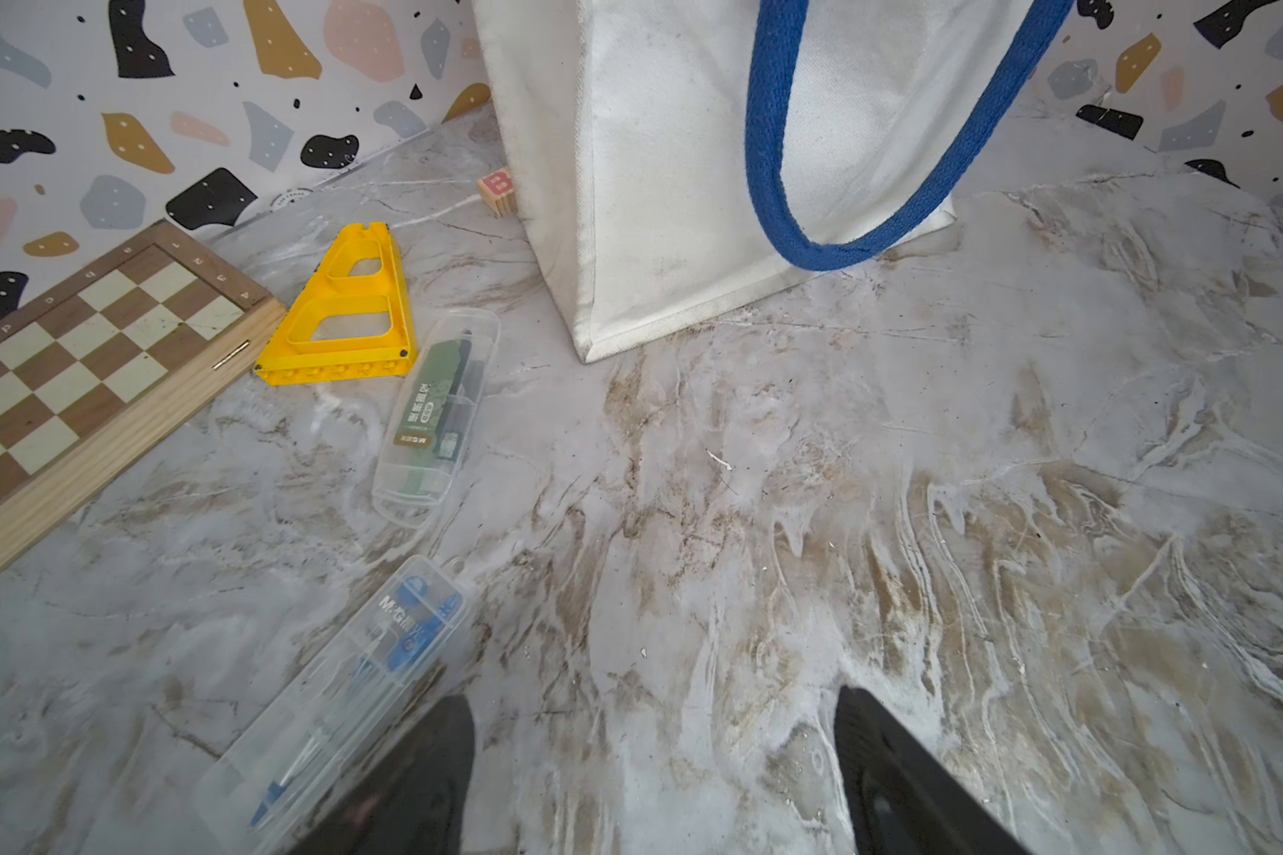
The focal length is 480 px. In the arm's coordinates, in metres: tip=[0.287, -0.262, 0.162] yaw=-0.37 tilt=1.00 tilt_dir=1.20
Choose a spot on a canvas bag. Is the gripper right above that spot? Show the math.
Canvas bag: at (701, 144)
Spot straight below the gripper: (656, 735)
Gap right in the picture ~ 0.019 m
Gap up in the picture ~ 0.226 m
Picture right, in the arm's axes = (cos(yaw), sin(yaw)) = (cos(-0.37), sin(-0.37)) = (0.932, -0.362)
Picture up, in the arm's axes = (-sin(yaw), cos(yaw)) = (0.362, 0.932)
Move = gap right * picture right + gap up * picture up = 0.019 * (0.932, -0.362) + 0.226 * (0.362, 0.932) = (0.100, 0.204) m
New position = tip + move = (0.287, -0.262) + (0.100, 0.204) = (0.387, -0.058) m
Distance to move = sqrt(0.100**2 + 0.204**2) = 0.227 m
Lined up (within 0.02 m)? 0.227 >= 0.02, so no
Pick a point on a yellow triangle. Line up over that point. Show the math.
Yellow triangle: at (298, 360)
Spot straight below the gripper: (656, 735)
Gap right in the picture ~ -0.225 m
Gap up in the picture ~ 0.191 m
Picture right, in the arm's axes = (cos(yaw), sin(yaw)) = (cos(-0.37), sin(-0.37)) = (0.932, -0.362)
Picture up, in the arm's axes = (-sin(yaw), cos(yaw)) = (0.362, 0.932)
Move = gap right * picture right + gap up * picture up = -0.225 * (0.932, -0.362) + 0.191 * (0.362, 0.932) = (-0.141, 0.259) m
New position = tip + move = (0.287, -0.262) + (-0.141, 0.259) = (0.146, -0.003) m
Distance to move = sqrt((-0.141)**2 + 0.259**2) = 0.295 m
Lined up already (within 0.02 m)? 0.295 >= 0.02, so no
